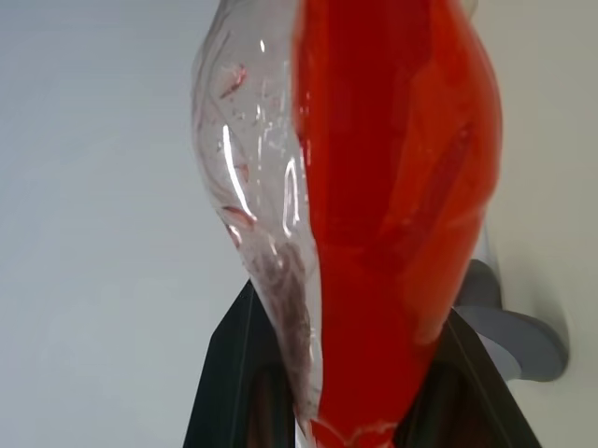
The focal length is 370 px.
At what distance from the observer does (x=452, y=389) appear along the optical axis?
0.06 m

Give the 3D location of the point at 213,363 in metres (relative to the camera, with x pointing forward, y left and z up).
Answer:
(0.060, 0.014, -0.023)

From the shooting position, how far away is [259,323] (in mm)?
67

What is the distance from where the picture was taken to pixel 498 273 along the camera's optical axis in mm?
497

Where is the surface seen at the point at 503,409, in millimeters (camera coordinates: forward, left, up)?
(57, -32, -29)

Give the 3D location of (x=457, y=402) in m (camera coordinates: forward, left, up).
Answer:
(0.063, -0.027, -0.031)

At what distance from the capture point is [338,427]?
0.204 feet

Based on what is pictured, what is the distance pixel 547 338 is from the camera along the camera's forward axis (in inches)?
13.35

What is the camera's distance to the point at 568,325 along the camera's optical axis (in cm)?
33.8

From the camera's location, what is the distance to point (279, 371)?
61 mm

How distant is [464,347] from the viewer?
6.7 centimetres

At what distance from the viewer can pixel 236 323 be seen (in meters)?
0.07
